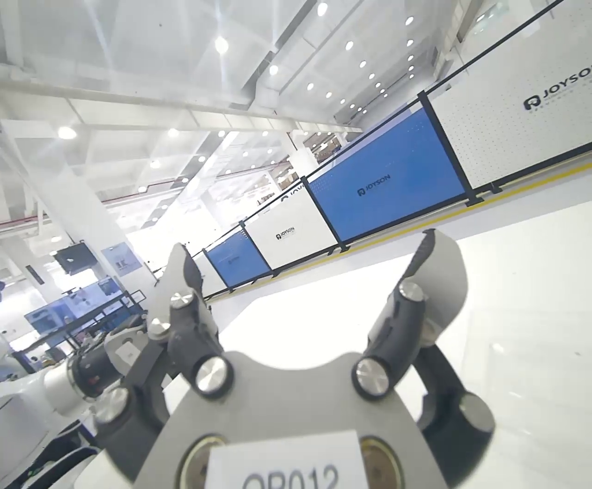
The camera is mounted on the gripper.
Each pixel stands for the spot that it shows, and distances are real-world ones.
straight-line distance point [302, 350] to point [275, 175]: 26.0 feet.
sensor-to-point [320, 114] distance: 30.2 feet.
depth at point [458, 341]: 0.8 feet.
camera proximity point [302, 350] vs point [275, 175]: Point [302, 350].
distance camera to point [445, 112]: 5.6 feet.
depth at point [276, 188]: 25.9 feet.
point [276, 188]–point [458, 341] distance: 25.9 feet.
